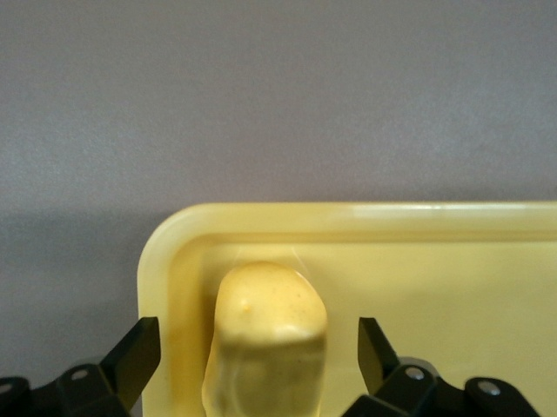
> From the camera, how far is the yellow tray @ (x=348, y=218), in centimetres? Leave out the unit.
17.1
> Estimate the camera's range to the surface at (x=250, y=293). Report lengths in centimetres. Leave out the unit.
16.1
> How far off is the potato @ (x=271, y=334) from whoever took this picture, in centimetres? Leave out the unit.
15.4
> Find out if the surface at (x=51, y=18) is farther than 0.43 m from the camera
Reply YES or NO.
NO
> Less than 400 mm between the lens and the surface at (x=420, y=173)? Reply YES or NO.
YES
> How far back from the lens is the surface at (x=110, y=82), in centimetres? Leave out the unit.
18.6
